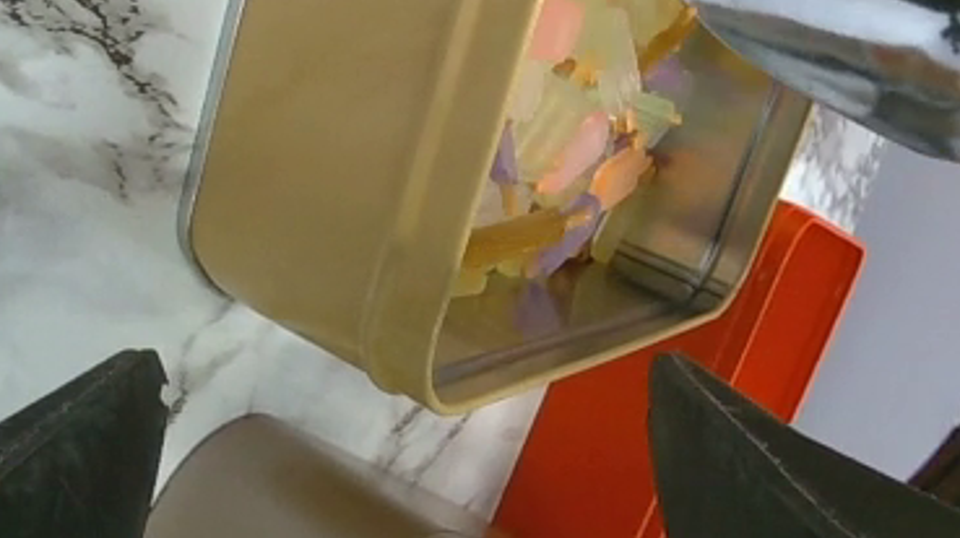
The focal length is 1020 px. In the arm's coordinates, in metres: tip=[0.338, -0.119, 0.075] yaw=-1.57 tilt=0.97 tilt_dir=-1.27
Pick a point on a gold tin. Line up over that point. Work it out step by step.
Gold tin: pixel (391, 3)
Spot straight below the gripper: (131, 238)
Error right in the image ≈ 0.030 m
Error up in the image ≈ 0.041 m
Image right, in the arm's axes = (cos(yaw), sin(yaw)) = (cos(-1.57), sin(-1.57)) = (0.001, -1.000)
Image up, in the arm's axes = (-sin(yaw), cos(yaw)) = (1.000, 0.001)
Move = error right × image right + error up × image up = 0.030 × (0.001, -1.000) + 0.041 × (1.000, 0.001) = (0.041, -0.030) m
Target = tip + move = (0.338, -0.119) + (0.041, -0.030) = (0.379, -0.149) m
Distance to move = √(0.041² + (-0.030)²) = 0.051 m
Lined up before moving (within 0.02 m)? 0.051 ≥ 0.02, so no
